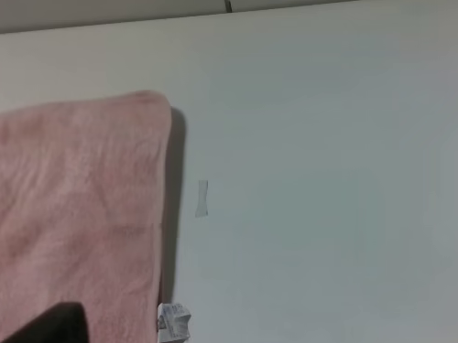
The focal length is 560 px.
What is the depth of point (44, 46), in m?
0.642
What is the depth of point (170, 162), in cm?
50.8
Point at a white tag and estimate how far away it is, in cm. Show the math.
Position in the image: (174, 323)
Edge pixels: (174, 304), (174, 341)
Size in pixels = 341 - 304 = 37 px
Real size: about 2.8 cm
Depth = focal length * real size / size in pixels = 560 * 2.8 / 37 = 42.4 cm
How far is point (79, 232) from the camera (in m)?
0.438
